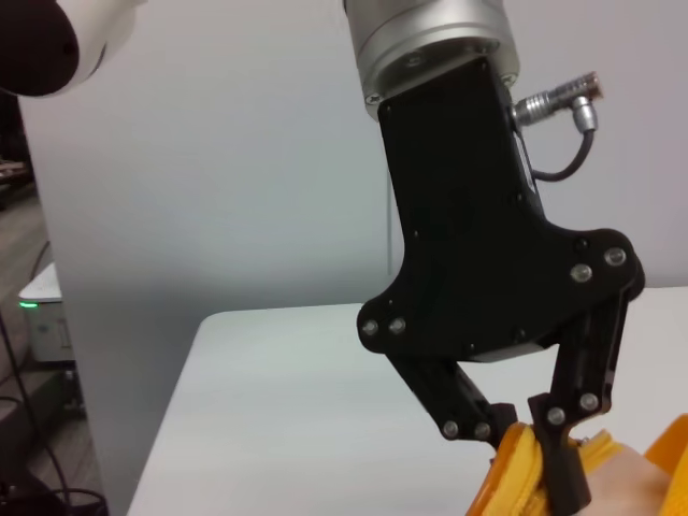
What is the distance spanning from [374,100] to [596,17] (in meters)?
0.570

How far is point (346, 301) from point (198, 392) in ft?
0.806

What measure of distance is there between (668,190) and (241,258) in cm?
49.6

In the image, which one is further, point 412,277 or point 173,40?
point 173,40

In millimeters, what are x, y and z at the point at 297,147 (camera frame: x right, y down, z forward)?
(-60, -124, 722)

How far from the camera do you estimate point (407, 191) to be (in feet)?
0.641

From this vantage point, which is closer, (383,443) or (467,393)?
(467,393)

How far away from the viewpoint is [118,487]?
2.886 feet

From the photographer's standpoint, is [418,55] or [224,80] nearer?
[418,55]

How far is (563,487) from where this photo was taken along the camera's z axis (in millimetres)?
176

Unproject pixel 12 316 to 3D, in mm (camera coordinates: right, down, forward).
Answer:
(-1205, 204, 2341)

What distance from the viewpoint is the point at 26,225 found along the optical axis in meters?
3.302

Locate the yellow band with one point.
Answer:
(515,478)

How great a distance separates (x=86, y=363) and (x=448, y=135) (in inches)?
28.87

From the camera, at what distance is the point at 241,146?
2.359 ft

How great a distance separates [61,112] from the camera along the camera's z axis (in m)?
0.698

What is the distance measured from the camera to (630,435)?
0.517m

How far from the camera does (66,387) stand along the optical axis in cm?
182.7
